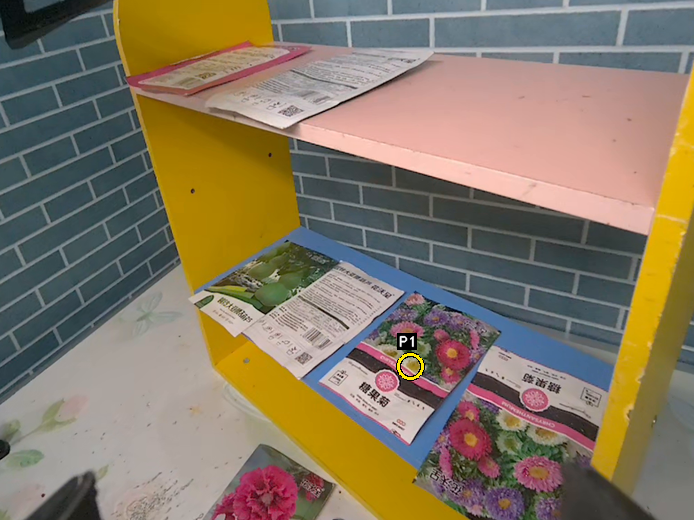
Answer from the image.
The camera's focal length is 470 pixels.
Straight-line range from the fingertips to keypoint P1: 413 mm.
